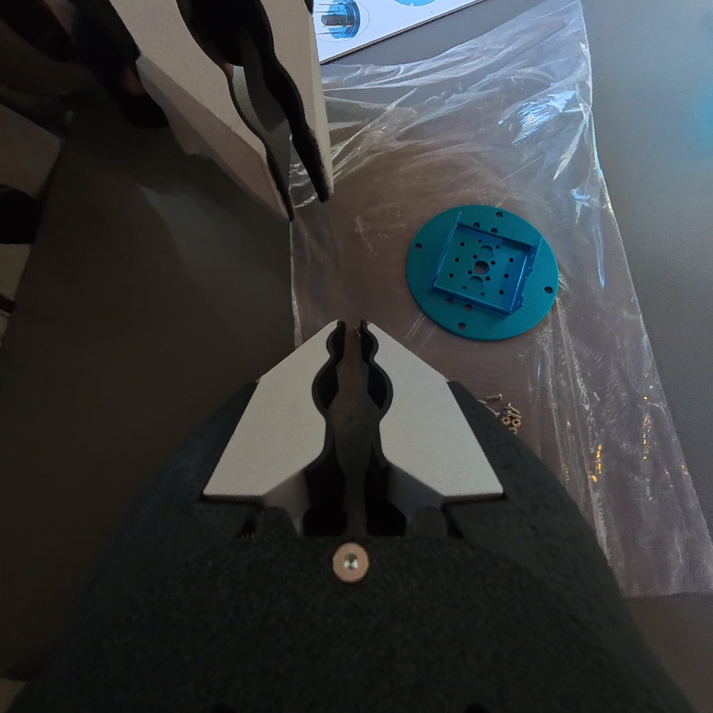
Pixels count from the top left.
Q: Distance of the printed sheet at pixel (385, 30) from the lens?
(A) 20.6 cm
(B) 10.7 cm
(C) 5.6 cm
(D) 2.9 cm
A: A
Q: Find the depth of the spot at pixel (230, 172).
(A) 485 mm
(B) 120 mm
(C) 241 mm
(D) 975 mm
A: B
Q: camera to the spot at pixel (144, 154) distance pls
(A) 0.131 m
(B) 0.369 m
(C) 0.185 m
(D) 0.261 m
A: C
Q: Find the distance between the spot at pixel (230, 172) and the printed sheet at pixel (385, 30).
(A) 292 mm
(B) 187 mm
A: B
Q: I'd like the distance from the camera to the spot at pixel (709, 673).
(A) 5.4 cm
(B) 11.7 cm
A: B
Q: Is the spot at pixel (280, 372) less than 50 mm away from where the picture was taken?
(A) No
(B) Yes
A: A
